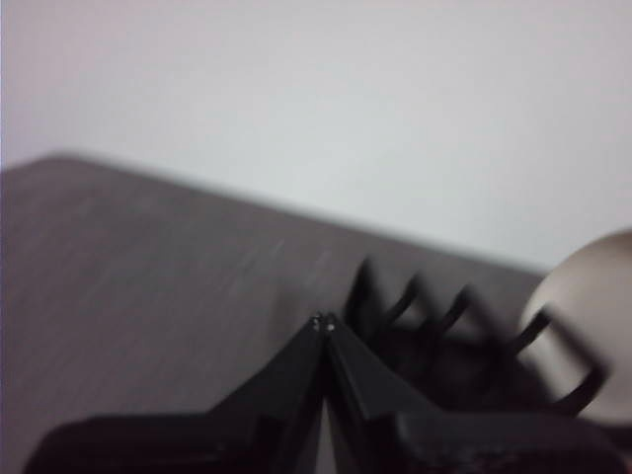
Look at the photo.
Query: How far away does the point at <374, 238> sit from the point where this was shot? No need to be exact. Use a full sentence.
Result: The point at <374, 238> sits 0.75 metres from the camera.
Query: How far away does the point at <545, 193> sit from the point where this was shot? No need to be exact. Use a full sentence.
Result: The point at <545, 193> sits 0.78 metres from the camera.
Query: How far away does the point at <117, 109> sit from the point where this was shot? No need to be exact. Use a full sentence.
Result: The point at <117, 109> sits 0.71 metres from the camera.
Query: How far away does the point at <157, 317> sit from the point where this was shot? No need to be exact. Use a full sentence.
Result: The point at <157, 317> sits 0.39 metres from the camera.
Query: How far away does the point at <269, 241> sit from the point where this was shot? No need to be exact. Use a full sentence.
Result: The point at <269, 241> sits 0.61 metres from the camera.
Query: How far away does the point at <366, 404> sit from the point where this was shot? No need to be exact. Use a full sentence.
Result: The point at <366, 404> sits 0.08 metres from the camera.
